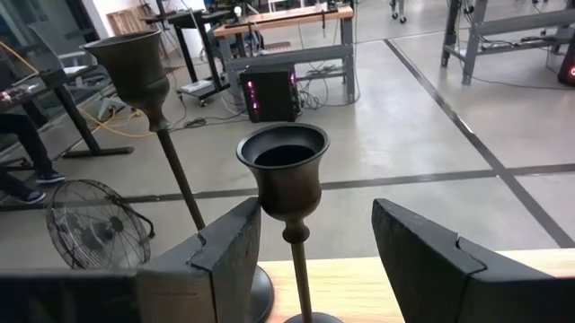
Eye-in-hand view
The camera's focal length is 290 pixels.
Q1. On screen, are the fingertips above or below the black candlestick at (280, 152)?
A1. below

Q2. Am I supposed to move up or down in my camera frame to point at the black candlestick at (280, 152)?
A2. up

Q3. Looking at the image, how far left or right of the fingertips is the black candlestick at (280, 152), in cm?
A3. 1.4 cm left

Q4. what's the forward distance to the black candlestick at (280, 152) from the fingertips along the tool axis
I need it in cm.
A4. 1.3 cm

